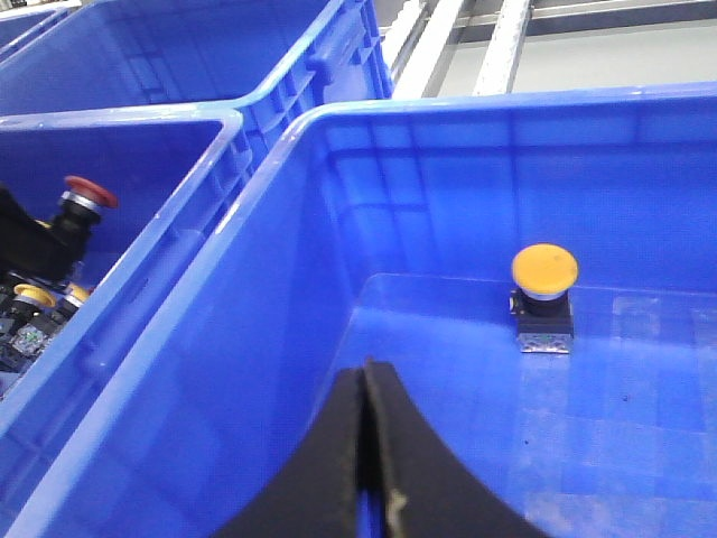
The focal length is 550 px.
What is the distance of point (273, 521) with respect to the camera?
0.213 feet

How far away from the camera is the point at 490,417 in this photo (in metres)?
0.351

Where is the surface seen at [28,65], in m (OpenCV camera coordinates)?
(-0.369, -0.211, 0.611)

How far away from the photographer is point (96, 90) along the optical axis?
0.695 metres

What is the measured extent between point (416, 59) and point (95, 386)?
1.863 feet

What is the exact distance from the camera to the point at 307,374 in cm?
37.5

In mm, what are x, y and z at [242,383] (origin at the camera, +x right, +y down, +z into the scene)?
(-68, 71, 309)

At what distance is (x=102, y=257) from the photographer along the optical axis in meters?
0.549

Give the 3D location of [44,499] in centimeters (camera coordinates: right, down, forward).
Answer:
(-11.9, 9.0, 20.6)

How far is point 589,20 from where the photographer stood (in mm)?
771

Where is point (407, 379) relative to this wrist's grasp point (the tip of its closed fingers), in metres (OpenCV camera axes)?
(0.030, 0.054, 0.268)

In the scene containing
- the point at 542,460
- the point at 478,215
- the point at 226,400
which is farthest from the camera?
the point at 478,215

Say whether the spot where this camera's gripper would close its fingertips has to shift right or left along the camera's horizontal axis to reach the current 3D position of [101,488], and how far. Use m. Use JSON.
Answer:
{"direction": "left", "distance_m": 0.107}

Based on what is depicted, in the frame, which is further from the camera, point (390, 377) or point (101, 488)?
point (101, 488)

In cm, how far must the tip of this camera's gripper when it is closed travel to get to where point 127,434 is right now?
16.4

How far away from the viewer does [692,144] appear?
299 mm

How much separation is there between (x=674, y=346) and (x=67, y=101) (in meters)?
0.674

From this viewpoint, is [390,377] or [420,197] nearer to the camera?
[390,377]

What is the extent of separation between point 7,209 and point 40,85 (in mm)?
327

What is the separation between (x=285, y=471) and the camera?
78 millimetres

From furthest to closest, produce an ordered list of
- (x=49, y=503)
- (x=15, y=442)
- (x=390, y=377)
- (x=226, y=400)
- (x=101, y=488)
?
(x=226, y=400) > (x=15, y=442) > (x=101, y=488) > (x=49, y=503) > (x=390, y=377)

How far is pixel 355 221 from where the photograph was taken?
418mm

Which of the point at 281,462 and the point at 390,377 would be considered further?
the point at 281,462

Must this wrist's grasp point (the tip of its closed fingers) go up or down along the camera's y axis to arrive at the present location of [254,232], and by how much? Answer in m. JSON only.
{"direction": "up", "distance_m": 0.046}

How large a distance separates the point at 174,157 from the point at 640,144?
32.6 cm

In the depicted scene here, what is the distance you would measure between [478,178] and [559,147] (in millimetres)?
54

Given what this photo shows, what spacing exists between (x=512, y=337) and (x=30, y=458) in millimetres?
293
